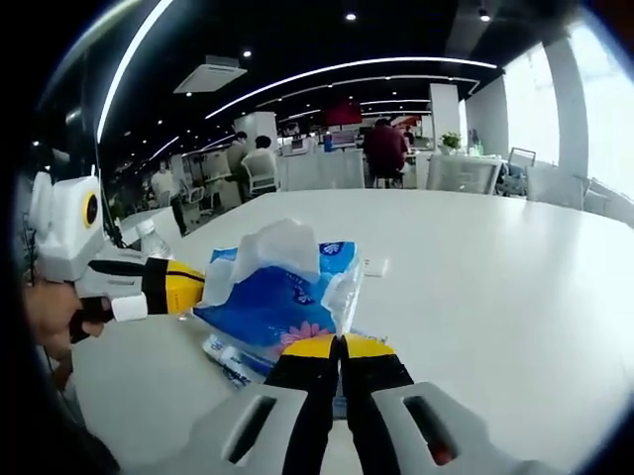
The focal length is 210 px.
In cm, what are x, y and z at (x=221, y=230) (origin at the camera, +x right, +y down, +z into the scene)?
(-39.4, -3.9, 66.7)

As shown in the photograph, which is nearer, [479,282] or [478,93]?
[479,282]

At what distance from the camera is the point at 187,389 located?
0.163 m

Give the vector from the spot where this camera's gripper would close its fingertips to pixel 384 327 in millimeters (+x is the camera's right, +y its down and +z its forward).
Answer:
(55, 55, 119)

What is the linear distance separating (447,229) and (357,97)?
574.3 centimetres

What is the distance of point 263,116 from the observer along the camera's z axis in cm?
457.3

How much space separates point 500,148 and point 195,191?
20.452 ft

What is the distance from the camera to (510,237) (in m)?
0.390

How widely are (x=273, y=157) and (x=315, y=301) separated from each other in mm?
2969

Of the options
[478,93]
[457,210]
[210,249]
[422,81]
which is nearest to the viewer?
[210,249]

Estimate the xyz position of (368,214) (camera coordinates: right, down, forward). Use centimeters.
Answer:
(10.6, -8.0, 61.9)

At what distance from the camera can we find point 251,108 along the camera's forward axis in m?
4.424

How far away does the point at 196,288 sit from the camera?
0.153 metres

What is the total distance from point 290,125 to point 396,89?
129.78 inches

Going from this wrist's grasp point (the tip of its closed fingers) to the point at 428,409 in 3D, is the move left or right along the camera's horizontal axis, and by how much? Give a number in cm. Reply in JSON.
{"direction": "right", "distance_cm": 1.9}

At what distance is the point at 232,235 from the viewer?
23.98 inches

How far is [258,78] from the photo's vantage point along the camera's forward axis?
3053 mm

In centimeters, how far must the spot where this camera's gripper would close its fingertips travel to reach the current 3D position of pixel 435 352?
14.7

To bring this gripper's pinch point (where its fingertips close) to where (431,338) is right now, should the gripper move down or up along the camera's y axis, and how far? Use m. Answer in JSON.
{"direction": "down", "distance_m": 0.064}

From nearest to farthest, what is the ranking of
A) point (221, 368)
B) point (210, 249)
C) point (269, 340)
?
point (269, 340) → point (221, 368) → point (210, 249)

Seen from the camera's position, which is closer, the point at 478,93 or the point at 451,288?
the point at 451,288

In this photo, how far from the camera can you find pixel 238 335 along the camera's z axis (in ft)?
0.411

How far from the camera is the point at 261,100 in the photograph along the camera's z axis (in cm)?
427.2

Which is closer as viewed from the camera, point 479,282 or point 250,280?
point 250,280

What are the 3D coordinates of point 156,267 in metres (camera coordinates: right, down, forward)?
(-0.160, 0.024, 0.139)

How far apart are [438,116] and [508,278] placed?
515.9cm

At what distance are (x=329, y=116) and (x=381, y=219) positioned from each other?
2930 mm
